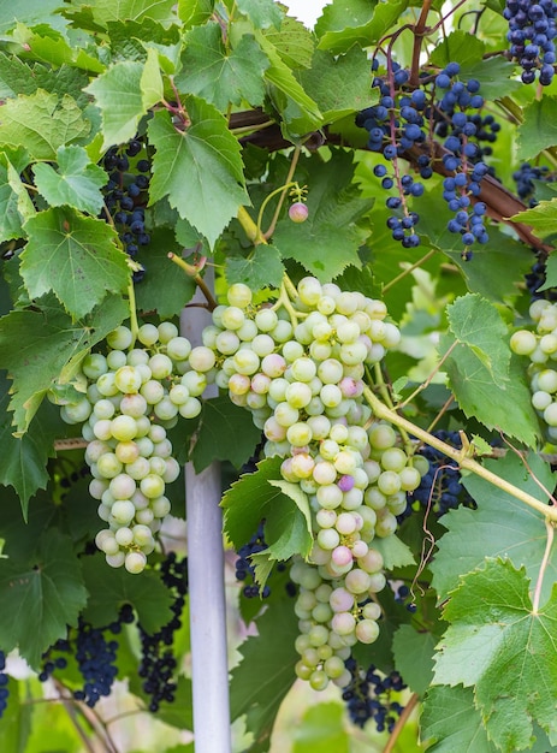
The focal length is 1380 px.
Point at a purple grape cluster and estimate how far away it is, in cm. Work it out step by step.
Position in the image: (457, 144)
Edges: (397, 65), (464, 258)
Span in the image = √((464 - 397)² + (258 - 65)²) = 204 px
Actual span ≈ 14.0 cm
Distance from the camera = focal length · actual span / span in the image = 1380 · 14.0 / 204 = 94.7 cm
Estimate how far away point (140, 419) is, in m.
0.841
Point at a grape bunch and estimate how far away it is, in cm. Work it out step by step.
Position in the image: (321, 446)
Edges: (292, 288), (347, 681)
Span in the image = √((347 - 292)² + (681 - 288)²) = 397 px
Actual span ≈ 24.4 cm
Distance from the camera = focal length · actual span / span in the image = 1380 · 24.4 / 397 = 84.8 cm
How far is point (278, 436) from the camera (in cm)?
84.2
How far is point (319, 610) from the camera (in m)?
0.895
